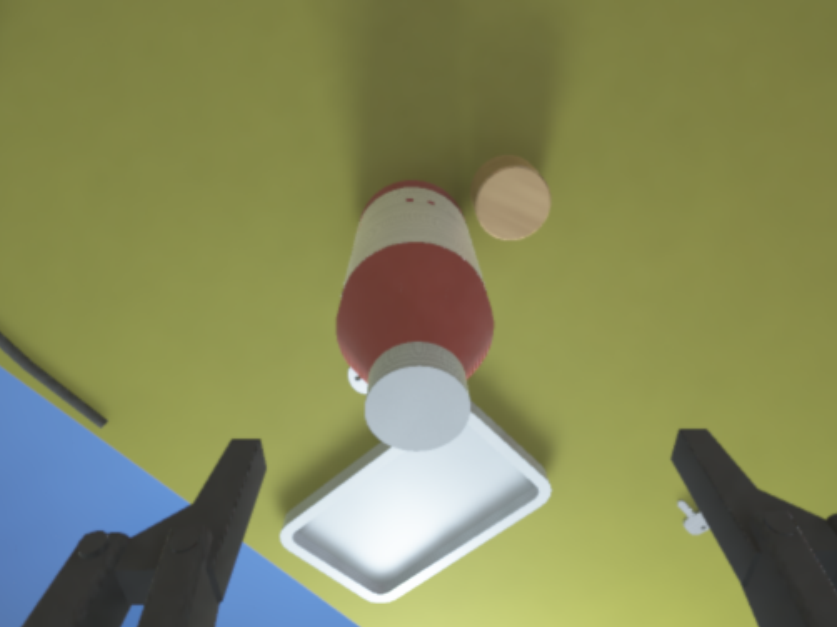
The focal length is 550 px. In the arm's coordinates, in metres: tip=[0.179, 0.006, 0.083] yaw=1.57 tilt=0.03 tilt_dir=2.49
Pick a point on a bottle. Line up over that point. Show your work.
Bottle: at (414, 316)
Going straight down, the gripper lands at: (451, 324)
Gap right in the picture ≈ -0.011 m
Gap up in the picture ≈ 0.003 m
Picture right, in the arm's axes = (cos(yaw), sin(yaw)) = (cos(1.57), sin(1.57)) = (0.001, 1.000)
Picture up, in the arm's axes = (-sin(yaw), cos(yaw)) = (-1.000, 0.001)
Move = gap right × picture right + gap up × picture up = -0.011 × (0.001, 1.000) + 0.003 × (-1.000, 0.001) = (-0.003, -0.011) m
Target = tip + move = (0.179, 0.006) + (-0.003, -0.011) = (0.176, -0.005) m
Distance to move = √((-0.003)² + (-0.011)²) = 0.011 m
Lined up to begin with (within 0.02 m)? 0.011 < 0.02, so yes
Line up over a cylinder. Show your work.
Cylinder: at (509, 197)
Going straight down, the gripper lands at: (451, 324)
Gap right in the picture ≈ 0.035 m
Gap up in the picture ≈ 0.012 m
Picture right, in the arm's axes = (cos(yaw), sin(yaw)) = (cos(1.57), sin(1.57)) = (0.001, 1.000)
Picture up, in the arm's axes = (-sin(yaw), cos(yaw)) = (-1.000, 0.001)
Move = gap right × picture right + gap up × picture up = 0.035 × (0.001, 1.000) + 0.012 × (-1.000, 0.001) = (-0.012, 0.035) m
Target = tip + move = (0.179, 0.006) + (-0.012, 0.035) = (0.167, 0.041) m
Distance to move = √((-0.012)² + 0.035²) = 0.037 m
Lined up to begin with (within 0.02 m)? 0.037 ≥ 0.02, so no
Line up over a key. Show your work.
Key: at (692, 519)
Going straight down, the gripper lands at: (451, 324)
Gap right in the picture ≈ 0.188 m
Gap up in the picture ≈ -0.234 m
Picture right, in the arm's axes = (cos(yaw), sin(yaw)) = (cos(1.57), sin(1.57)) = (0.001, 1.000)
Picture up, in the arm's axes = (-sin(yaw), cos(yaw)) = (-1.000, 0.001)
Move = gap right × picture right + gap up × picture up = 0.188 × (0.001, 1.000) + (-0.234) × (-1.000, 0.001) = (0.234, 0.188) m
Target = tip + move = (0.179, 0.006) + (0.234, 0.188) = (0.413, 0.194) m
Distance to move = √(0.234² + 0.188²) = 0.300 m
Lined up to begin with (within 0.02 m)? 0.300 ≥ 0.02, so no
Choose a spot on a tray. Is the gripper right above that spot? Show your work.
Tray: at (415, 509)
Going straight down, the gripper lands at: (451, 324)
Gap right in the picture ≈ -0.013 m
Gap up in the picture ≈ -0.213 m
Picture right, in the arm's axes = (cos(yaw), sin(yaw)) = (cos(1.57), sin(1.57)) = (0.001, 1.000)
Picture up, in the arm's axes = (-sin(yaw), cos(yaw)) = (-1.000, 0.001)
Move = gap right × picture right + gap up × picture up = -0.013 × (0.001, 1.000) + (-0.213) × (-1.000, 0.001) = (0.213, -0.013) m
Target = tip + move = (0.179, 0.006) + (0.213, -0.013) = (0.392, -0.007) m
Distance to move = √(0.213² + (-0.013)²) = 0.213 m
Lined up (within 0.02 m)? 0.213 ≥ 0.02, so no
